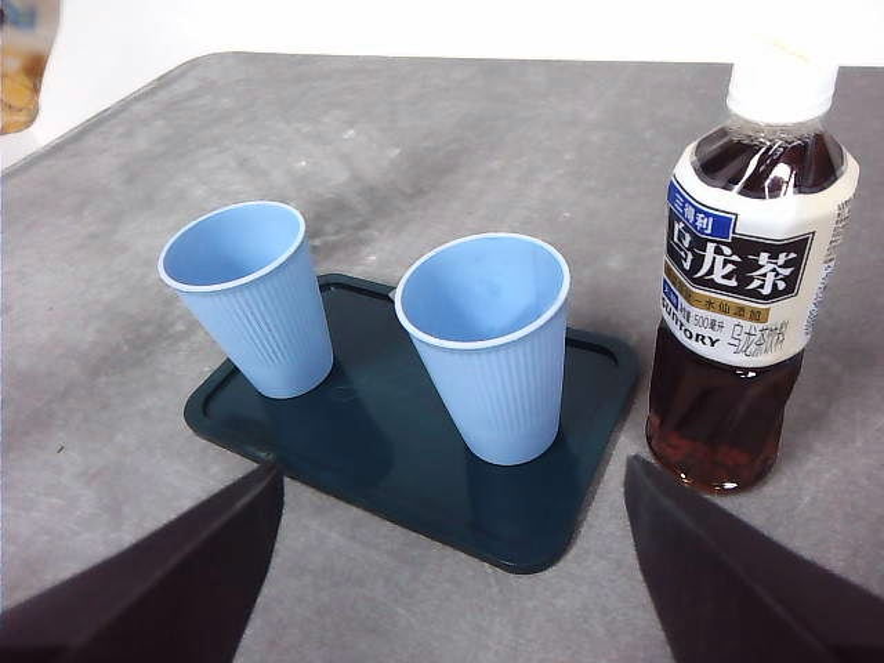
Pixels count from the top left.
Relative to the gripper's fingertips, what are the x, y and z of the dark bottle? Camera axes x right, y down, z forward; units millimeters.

[99, -48, 97]

